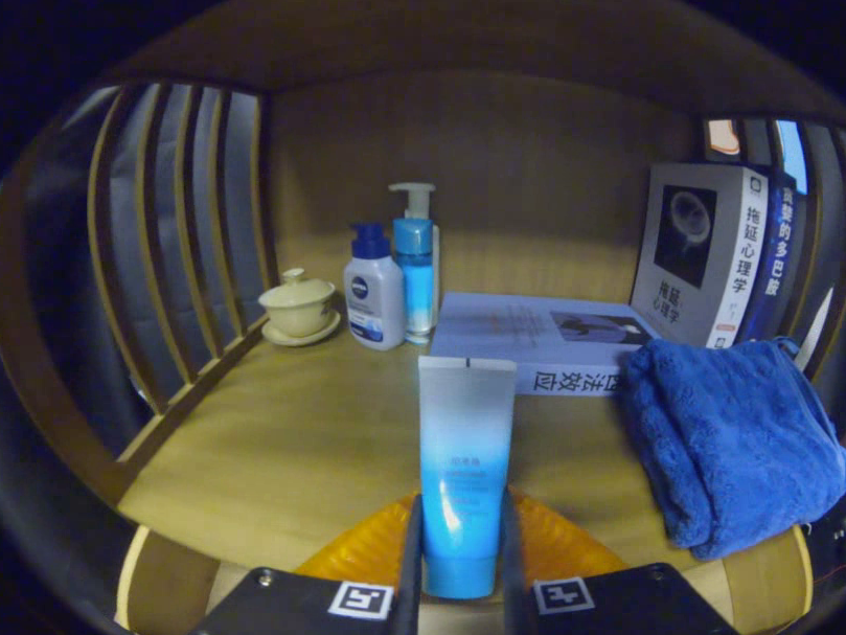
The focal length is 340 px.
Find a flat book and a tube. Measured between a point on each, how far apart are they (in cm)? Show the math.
Flat book: at (533, 338), depth ≈ 29.8 cm
Tube: at (465, 469), depth ≈ 12.4 cm
Gap in the image plane ≈ 9.5 cm
Depth gap = 29.8 - 12.4 = 17.4 cm
Distance = sqrt(gap in the image plane^2 + depth gap^2) = sqrt(9.5^2 + 17.4^2) = 19.8 cm
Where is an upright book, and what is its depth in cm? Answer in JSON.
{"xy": [701, 254], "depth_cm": 23.8}
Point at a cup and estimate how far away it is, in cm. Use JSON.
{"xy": [298, 303], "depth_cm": 29.5}
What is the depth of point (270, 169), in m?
0.29
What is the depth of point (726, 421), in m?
0.16
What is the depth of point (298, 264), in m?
0.37
